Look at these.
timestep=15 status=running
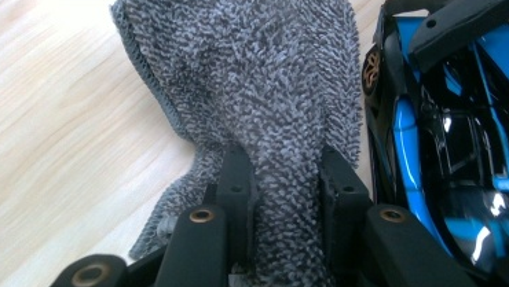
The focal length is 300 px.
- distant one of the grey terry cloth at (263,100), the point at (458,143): The point at (458,143)
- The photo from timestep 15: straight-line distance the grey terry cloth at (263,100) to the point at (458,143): 3.0in
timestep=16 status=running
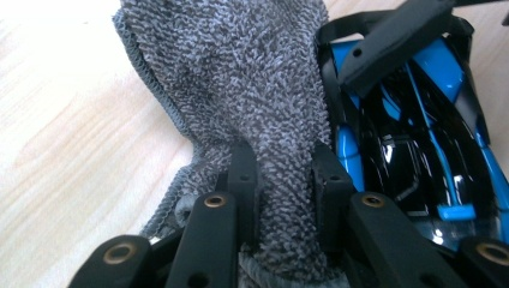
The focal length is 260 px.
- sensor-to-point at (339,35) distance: 4.5in
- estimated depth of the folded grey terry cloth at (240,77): 3.3in
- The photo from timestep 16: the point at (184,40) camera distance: 3.3in
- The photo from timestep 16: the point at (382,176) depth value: 3.7in
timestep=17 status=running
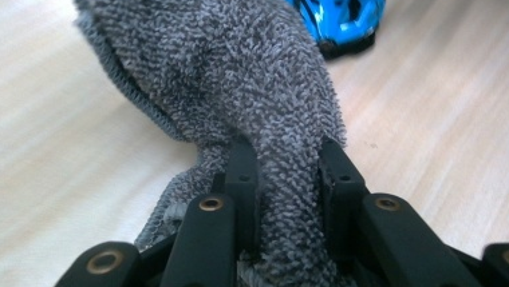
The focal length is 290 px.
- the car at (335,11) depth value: 6.2in
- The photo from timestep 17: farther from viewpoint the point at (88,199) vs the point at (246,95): The point at (88,199)
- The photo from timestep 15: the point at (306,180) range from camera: 3.0in
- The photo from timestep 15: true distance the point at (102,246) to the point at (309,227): 3.5in
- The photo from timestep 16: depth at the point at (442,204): 3.4in
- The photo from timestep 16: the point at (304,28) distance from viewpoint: 3.9in
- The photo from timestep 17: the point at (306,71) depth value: 3.3in
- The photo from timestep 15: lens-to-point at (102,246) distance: 4.7in
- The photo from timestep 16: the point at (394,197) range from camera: 3.6in
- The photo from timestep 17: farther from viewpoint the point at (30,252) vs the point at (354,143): The point at (354,143)
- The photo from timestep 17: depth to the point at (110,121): 5.7in
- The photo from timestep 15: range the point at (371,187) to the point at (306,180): 2.7in
